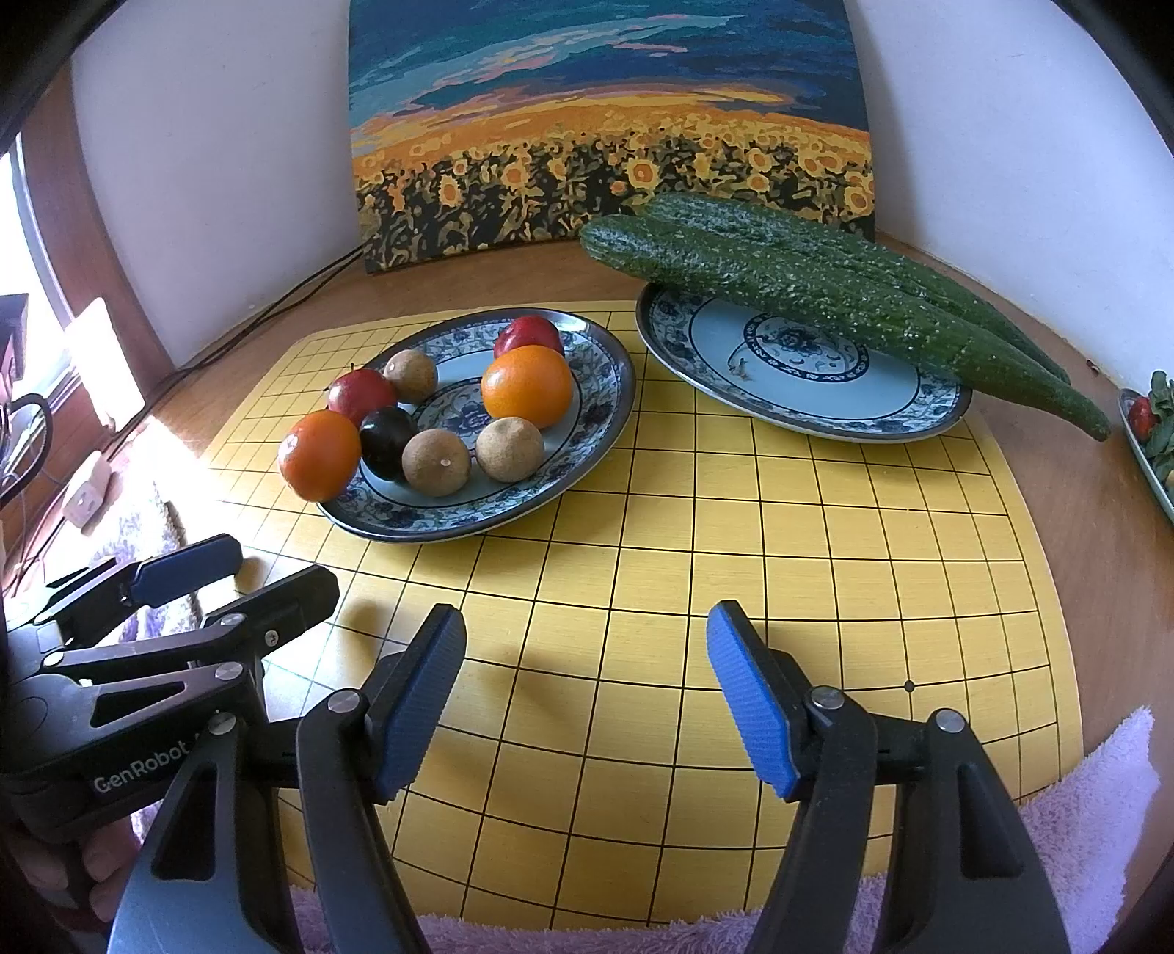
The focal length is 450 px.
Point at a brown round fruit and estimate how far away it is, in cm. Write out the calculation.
Position in the image: (511, 452)
Edges: (475, 449), (544, 449)
Span in pixels = 544 - 475 = 69 px
Physical span ≈ 2.4 cm
Depth = focal length × physical span / span in pixels = 450 × 2.4 / 69 = 15.7 cm
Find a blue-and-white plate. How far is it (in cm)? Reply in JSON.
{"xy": [797, 376], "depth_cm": 18.5}
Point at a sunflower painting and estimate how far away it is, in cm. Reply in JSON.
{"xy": [503, 120], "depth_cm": 28.9}
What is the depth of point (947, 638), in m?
0.106
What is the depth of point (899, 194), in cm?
30.4
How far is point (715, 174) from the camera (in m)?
0.302
